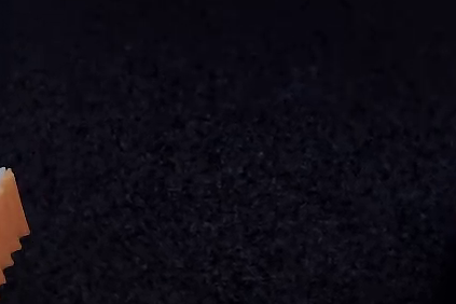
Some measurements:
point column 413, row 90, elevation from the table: 0.0 inches
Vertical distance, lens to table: 8.1 inches
